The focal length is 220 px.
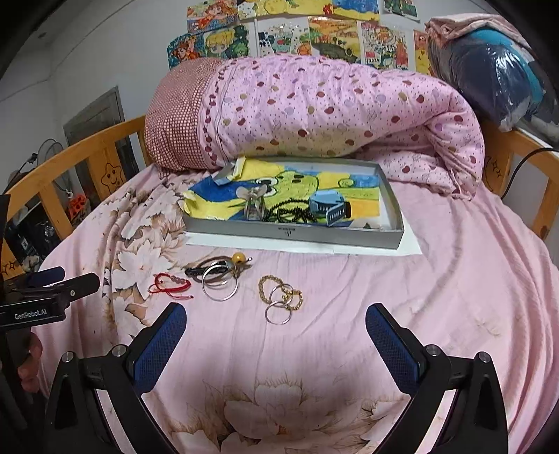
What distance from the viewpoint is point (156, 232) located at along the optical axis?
0.34 meters

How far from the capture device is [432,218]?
308 mm

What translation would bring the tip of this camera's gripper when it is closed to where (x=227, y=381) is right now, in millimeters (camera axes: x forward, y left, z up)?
(36, 46, -92)

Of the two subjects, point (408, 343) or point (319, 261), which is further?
point (319, 261)

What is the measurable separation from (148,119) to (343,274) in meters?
0.68

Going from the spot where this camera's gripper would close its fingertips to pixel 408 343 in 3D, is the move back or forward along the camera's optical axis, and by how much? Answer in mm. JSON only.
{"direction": "back", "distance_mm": 61}

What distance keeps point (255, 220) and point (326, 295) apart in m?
0.18

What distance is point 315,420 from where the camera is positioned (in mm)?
131

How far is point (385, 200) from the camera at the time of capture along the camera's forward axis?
357 mm

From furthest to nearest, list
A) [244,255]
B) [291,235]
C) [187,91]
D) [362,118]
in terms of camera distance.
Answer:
[187,91] > [362,118] > [291,235] > [244,255]

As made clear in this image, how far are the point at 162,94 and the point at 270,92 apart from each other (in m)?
0.37

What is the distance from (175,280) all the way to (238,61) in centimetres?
63.4

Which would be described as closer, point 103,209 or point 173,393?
point 173,393

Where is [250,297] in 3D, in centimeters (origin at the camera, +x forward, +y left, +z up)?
(24.3, 3.0, -6.3)

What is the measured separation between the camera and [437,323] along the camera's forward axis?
0.17 meters

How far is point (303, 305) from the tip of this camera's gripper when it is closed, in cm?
10.8

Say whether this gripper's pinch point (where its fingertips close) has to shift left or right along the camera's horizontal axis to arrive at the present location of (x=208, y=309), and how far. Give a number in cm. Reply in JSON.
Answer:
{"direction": "left", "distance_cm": 7.8}

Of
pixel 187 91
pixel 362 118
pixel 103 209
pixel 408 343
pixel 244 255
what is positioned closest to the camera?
pixel 408 343

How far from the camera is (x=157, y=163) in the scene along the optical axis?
0.53 metres

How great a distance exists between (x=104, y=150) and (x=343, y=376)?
74.9 centimetres

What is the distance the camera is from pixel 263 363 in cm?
18.0

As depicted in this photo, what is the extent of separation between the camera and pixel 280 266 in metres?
0.28

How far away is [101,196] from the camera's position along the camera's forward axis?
1.527ft

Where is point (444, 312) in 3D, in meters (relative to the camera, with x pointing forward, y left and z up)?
(0.178, -0.191, -0.078)

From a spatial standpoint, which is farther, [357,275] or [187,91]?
[187,91]

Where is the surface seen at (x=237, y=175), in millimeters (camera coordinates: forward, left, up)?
(479, 90, 157)

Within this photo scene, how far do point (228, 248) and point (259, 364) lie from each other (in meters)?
0.18
